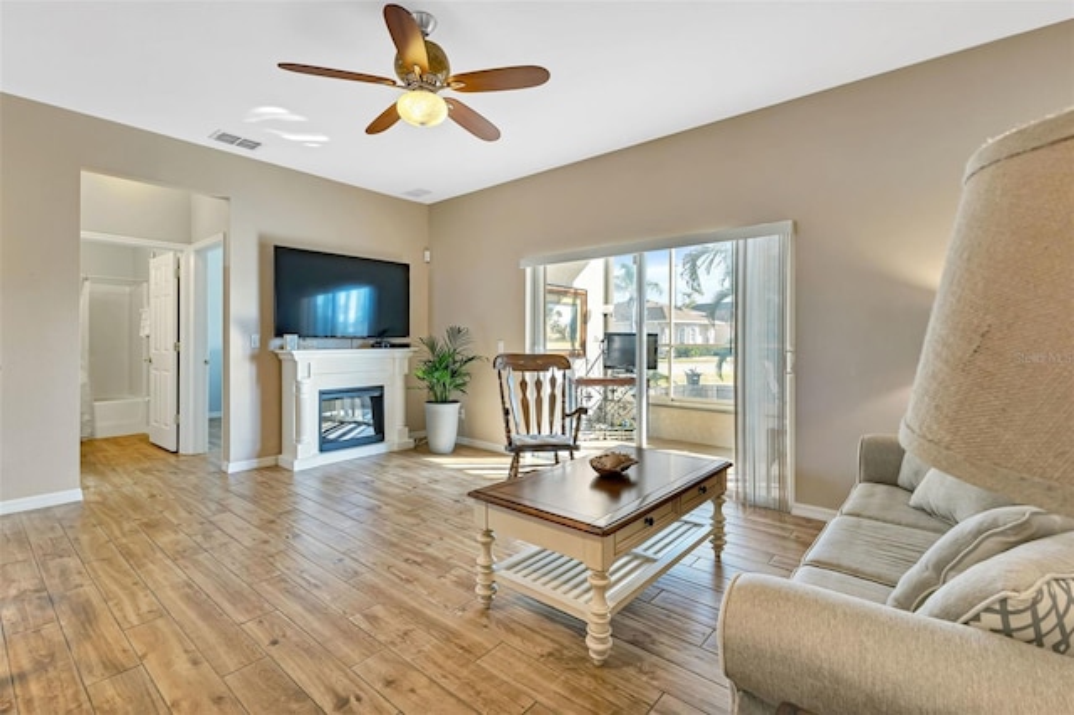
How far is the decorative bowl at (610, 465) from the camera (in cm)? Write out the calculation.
Endpoints: (590, 467), (637, 459)
True size ≈ 22.8 cm
Size in pixels = √((637 − 590)² + (467 − 459)²) = 48 px
Focal length ≈ 510 px
Depth = focal length × true size ÷ size in pixels = 510 × 22.8 ÷ 48 = 242.2 cm
